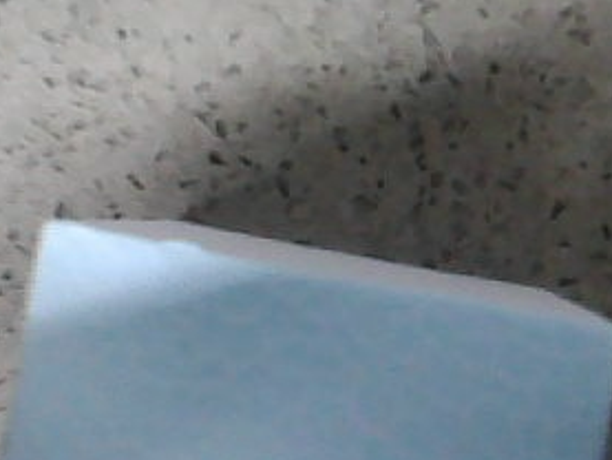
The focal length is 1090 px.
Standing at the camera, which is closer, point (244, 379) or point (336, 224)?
point (244, 379)

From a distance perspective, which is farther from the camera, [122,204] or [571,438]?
[122,204]

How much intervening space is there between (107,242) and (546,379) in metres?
0.047

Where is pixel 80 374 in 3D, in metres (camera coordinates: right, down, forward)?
(-0.023, 0.015, 0.114)

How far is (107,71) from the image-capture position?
175 mm

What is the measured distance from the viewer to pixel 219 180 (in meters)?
0.173

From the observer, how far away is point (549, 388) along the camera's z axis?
11.0 centimetres

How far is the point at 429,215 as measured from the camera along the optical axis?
0.559 feet

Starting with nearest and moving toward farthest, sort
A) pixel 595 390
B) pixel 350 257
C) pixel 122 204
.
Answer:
pixel 595 390 < pixel 350 257 < pixel 122 204

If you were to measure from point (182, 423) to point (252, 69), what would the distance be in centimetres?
7.6

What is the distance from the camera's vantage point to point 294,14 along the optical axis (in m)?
0.173

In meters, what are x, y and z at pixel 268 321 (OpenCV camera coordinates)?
(-0.004, 0.009, 0.112)

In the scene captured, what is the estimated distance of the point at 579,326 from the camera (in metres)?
0.110

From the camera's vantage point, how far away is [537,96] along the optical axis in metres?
0.169

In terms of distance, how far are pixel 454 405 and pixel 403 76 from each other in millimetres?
74

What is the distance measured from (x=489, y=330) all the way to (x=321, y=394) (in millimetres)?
18

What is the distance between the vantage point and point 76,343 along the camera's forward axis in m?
0.114

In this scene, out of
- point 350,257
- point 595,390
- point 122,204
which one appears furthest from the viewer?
point 122,204

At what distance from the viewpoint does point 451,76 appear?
0.170m

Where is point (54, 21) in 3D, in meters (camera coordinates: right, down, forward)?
(-0.041, -0.034, 0.176)

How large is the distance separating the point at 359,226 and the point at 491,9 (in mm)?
40

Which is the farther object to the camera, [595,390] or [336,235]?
[336,235]

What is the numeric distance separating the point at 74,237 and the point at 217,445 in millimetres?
26
